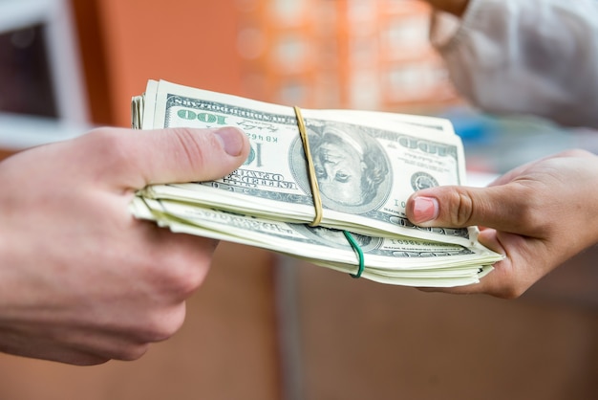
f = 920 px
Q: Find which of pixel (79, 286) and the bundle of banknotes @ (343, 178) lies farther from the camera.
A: It would be the bundle of banknotes @ (343, 178).
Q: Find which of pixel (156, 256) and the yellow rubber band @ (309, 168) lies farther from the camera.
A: It would be the yellow rubber band @ (309, 168).
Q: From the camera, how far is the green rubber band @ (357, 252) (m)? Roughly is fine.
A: Depth: 0.40 meters.
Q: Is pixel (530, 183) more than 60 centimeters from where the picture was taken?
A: nope
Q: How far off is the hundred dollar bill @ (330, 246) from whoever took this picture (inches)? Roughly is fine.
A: About 16 inches from the camera.
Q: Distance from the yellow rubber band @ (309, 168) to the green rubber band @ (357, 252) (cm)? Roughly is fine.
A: I get 5 centimeters.
